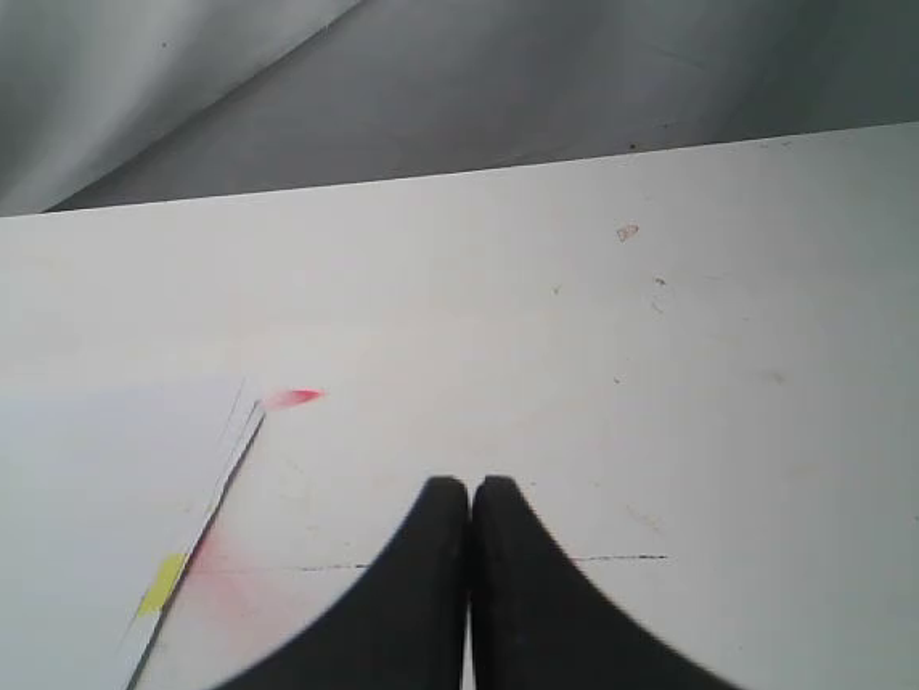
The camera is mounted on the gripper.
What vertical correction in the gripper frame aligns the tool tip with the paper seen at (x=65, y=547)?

down by 138 mm

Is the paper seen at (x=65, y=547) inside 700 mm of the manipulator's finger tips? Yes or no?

yes

